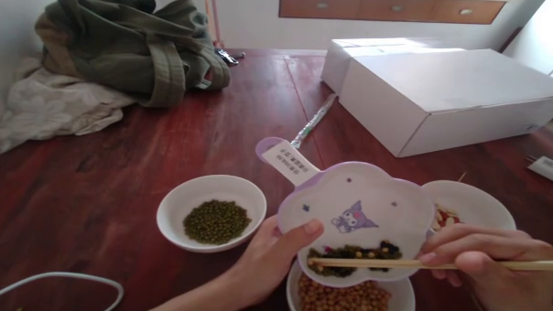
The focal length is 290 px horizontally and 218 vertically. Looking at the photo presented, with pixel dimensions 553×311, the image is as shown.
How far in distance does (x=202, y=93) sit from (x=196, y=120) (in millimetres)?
115

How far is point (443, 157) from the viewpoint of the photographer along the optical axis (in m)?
0.50

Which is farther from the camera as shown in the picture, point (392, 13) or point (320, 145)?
point (392, 13)

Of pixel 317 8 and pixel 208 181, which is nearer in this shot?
pixel 208 181

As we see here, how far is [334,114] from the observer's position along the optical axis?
573 mm

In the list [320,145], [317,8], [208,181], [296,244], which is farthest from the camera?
[317,8]

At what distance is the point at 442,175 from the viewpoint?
46.1 cm

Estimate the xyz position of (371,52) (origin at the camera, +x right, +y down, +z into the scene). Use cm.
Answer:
(18.9, -27.2, 55.6)

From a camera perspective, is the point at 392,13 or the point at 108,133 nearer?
the point at 108,133

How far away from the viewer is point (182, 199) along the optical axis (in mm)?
356

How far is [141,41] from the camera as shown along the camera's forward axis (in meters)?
0.56

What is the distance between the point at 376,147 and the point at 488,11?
222.7 centimetres

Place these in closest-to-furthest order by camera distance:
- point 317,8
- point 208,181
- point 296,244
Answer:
1. point 296,244
2. point 208,181
3. point 317,8

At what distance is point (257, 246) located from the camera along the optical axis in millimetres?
282

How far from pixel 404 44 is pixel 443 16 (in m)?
1.79

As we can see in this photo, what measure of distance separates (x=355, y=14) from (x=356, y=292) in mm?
1976

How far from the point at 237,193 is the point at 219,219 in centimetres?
4.7

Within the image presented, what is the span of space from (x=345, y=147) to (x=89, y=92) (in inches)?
17.62

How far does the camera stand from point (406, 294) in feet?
0.91

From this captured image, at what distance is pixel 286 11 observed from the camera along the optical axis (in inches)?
64.37

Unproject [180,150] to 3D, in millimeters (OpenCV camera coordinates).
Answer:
(-154, -11, 479)

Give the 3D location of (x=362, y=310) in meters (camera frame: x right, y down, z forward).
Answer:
(0.085, 0.202, 0.288)

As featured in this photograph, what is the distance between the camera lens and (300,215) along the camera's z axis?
294mm
